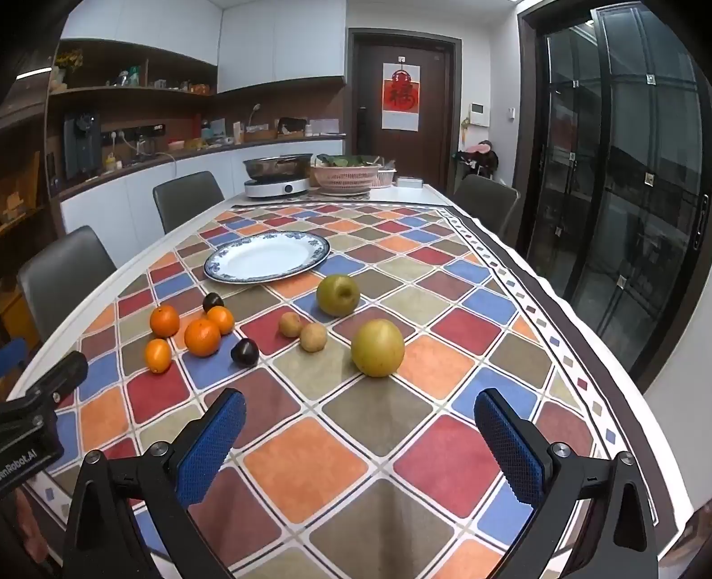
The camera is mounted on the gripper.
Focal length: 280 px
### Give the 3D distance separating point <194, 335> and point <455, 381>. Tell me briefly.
Looks like 25.4 cm.

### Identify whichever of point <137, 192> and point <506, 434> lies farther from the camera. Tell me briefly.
The more distant is point <137, 192>.

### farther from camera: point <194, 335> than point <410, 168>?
Nope.

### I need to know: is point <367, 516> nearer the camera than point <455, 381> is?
Yep.

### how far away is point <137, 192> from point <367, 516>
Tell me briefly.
Straight line: 143.9 cm.

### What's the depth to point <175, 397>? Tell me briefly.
The camera is 20.3 cm from point <175, 397>.

